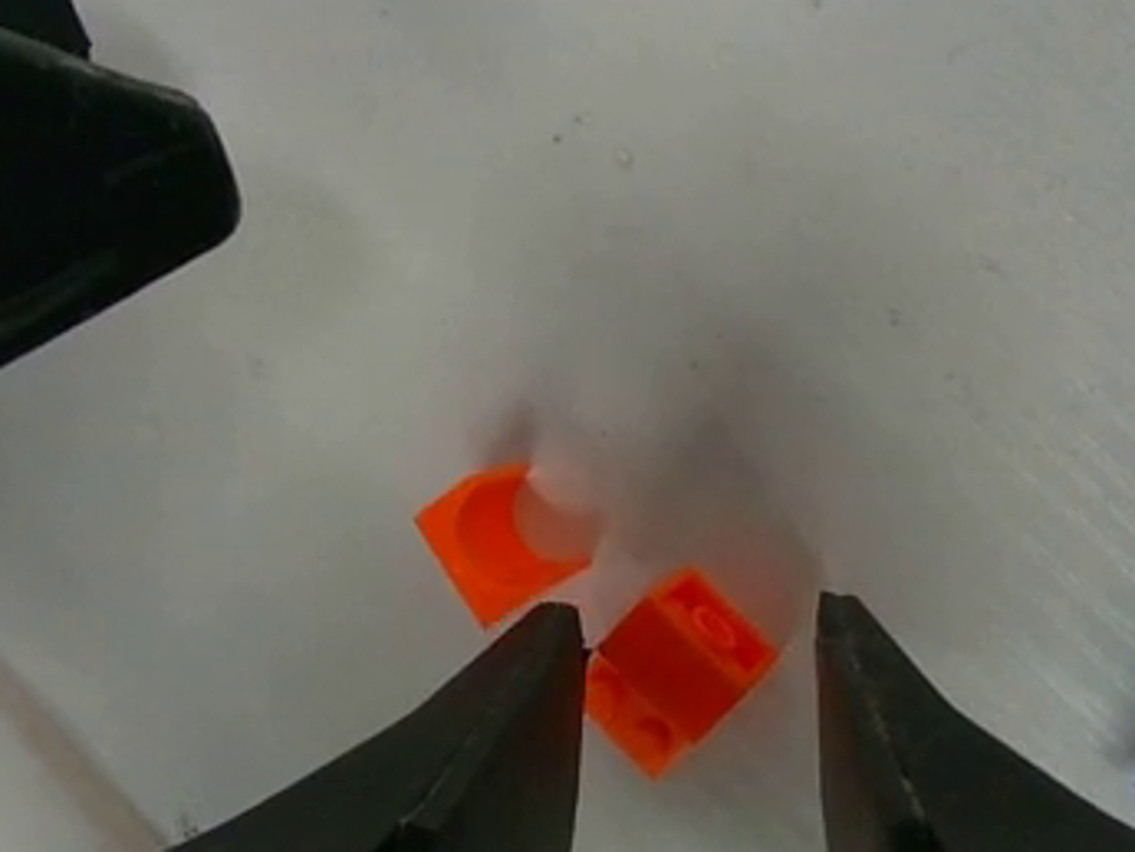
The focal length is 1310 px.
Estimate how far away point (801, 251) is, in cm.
15.1
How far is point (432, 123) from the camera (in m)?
0.16
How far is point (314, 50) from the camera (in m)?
0.16
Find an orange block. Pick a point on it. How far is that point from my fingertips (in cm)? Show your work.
Where the fingertips would meet: at (697, 628), depth: about 14.9 cm
Orange block: at (682, 662), depth: about 15.3 cm
Forward = object depth - fingertip depth = 15.3 - 14.9 = 0.4 cm
Right of the fingertips: about -0.2 cm
Down from the fingertips: about 0.5 cm
Distance = sqrt(forward^2 + right^2 + down^2) = sqrt(0.4^2 + (-0.2)^2 + 0.5^2) = 0.7 cm
